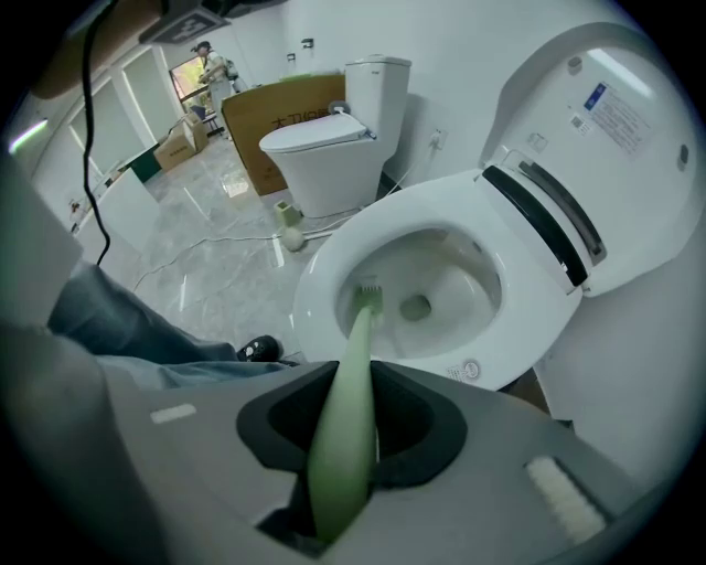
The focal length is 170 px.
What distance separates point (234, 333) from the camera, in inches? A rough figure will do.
22
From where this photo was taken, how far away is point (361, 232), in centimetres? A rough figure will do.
25
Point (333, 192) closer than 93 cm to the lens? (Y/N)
Y
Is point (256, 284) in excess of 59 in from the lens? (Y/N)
N
